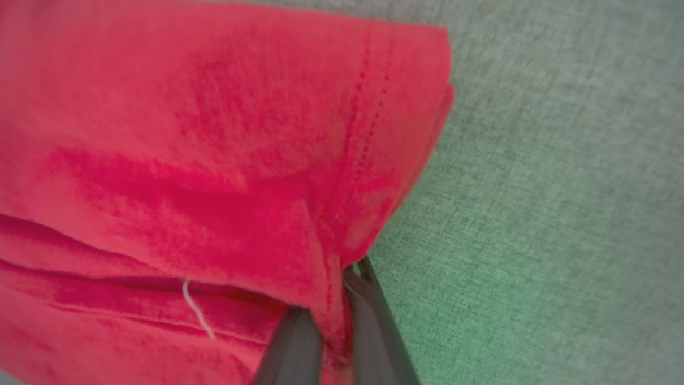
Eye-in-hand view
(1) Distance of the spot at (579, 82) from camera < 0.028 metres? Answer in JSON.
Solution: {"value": false}
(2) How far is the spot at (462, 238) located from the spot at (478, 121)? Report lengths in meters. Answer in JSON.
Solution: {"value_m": 0.034}
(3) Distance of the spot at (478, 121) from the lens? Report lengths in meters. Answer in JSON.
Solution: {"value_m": 0.074}
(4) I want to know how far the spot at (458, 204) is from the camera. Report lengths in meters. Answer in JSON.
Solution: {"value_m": 0.081}
